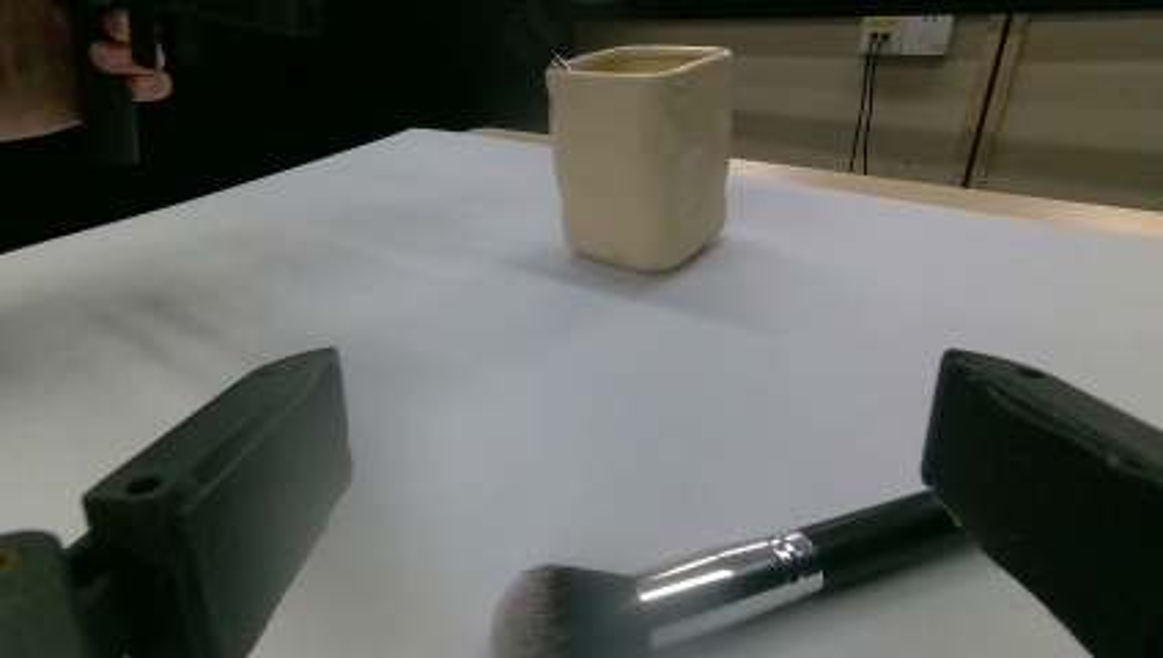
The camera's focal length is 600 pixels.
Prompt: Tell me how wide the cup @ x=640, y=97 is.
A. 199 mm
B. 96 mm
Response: B

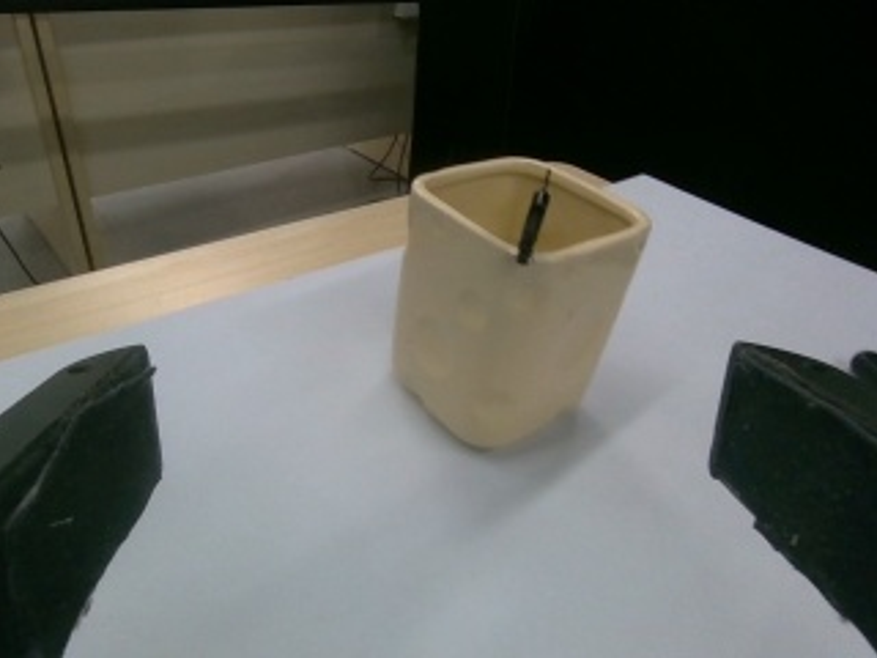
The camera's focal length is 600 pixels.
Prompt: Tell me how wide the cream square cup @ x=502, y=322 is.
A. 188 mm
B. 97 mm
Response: B

